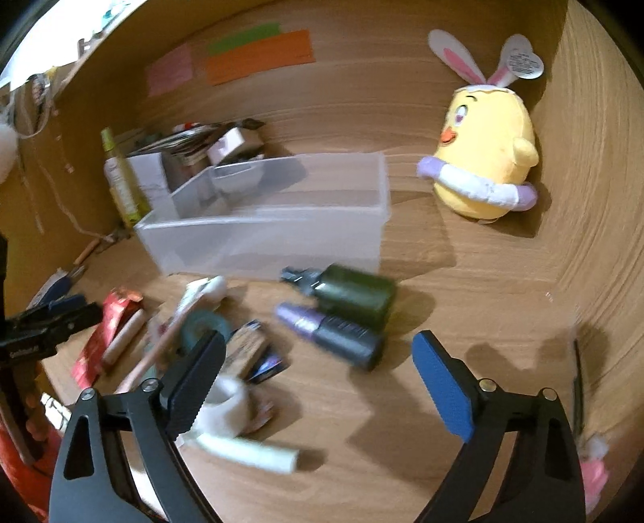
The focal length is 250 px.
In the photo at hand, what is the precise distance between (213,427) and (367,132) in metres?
0.42

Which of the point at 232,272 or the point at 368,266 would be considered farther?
the point at 232,272

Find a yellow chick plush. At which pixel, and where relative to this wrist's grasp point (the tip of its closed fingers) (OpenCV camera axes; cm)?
[487, 153], offset (17.4, -15.4, 6.3)

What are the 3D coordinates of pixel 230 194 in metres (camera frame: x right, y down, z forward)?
(-0.135, -0.113, 0.359)

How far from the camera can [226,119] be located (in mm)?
390

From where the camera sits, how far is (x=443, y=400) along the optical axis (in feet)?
0.24

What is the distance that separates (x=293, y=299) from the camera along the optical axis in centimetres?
21.9

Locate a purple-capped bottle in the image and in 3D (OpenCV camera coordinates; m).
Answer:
(334, 334), at (0.011, 0.044, 0.158)

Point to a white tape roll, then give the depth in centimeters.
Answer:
[230,398], 12.5 centimeters

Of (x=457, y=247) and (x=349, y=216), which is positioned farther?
(x=457, y=247)

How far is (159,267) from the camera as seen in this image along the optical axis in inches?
10.35

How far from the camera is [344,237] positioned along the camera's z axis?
0.602ft

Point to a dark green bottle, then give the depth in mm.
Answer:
(354,294), 171 mm

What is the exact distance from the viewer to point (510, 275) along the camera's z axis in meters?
0.20

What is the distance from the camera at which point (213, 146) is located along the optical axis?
359 millimetres

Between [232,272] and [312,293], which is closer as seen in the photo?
[312,293]

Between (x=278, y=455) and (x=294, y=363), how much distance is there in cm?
7.2

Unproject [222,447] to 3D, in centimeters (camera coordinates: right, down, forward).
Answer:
(-5.7, 10.7, 11.2)

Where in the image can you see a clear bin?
(274,209)

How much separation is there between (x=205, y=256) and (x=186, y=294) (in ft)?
0.14

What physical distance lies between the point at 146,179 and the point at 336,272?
0.39 metres

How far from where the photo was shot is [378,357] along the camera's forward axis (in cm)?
16.2
